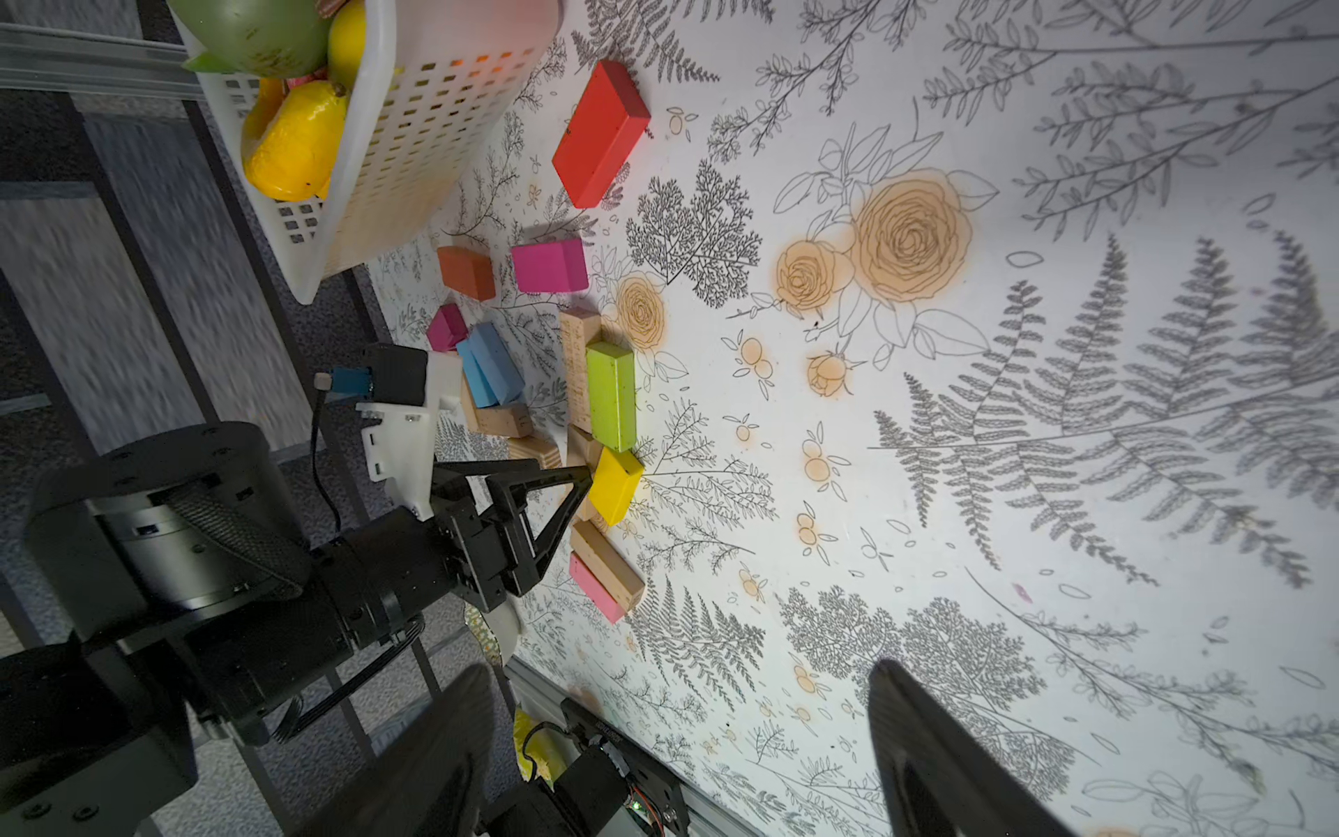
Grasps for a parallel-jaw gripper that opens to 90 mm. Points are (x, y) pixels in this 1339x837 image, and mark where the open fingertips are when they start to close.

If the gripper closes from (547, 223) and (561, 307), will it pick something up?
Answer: Yes

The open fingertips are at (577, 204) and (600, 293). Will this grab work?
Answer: No

